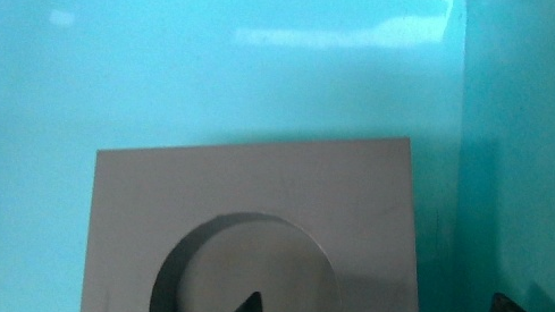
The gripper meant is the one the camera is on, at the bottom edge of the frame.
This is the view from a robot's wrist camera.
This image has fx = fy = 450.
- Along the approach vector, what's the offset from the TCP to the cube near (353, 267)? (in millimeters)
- Approximately 17 millimeters
